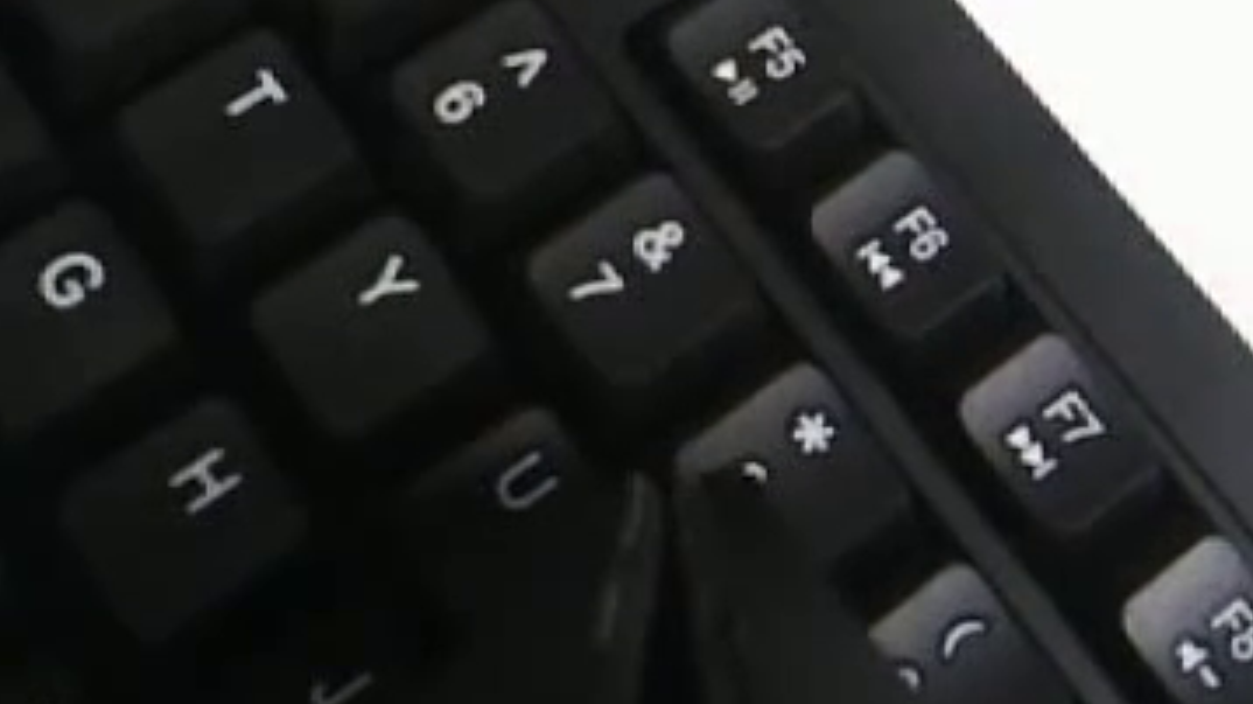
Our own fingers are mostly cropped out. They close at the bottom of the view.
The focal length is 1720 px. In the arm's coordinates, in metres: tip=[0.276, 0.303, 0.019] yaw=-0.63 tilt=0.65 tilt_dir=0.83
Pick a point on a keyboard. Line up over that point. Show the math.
Keyboard: at (218, 71)
Going straight down, the gripper lands at: (657, 689)
Gap right in the picture ≈ -0.034 m
Gap up in the picture ≈ 0.047 m
Picture right, in the arm's axes = (cos(yaw), sin(yaw)) = (cos(-0.63), sin(-0.63)) = (0.808, -0.589)
Picture up, in the arm's axes = (-sin(yaw), cos(yaw)) = (0.589, 0.808)
Move = gap right * picture right + gap up * picture up = -0.034 * (0.808, -0.589) + 0.047 * (0.589, 0.808) = (0.000, 0.058) m
Target = tip + move = (0.276, 0.303) + (0.000, 0.058) = (0.276, 0.361) m
Length of the move = sqrt(0.000^2 + 0.058^2) = 0.058 m
Lined up before moving (within 0.02 m)? 0.058 >= 0.02, so no
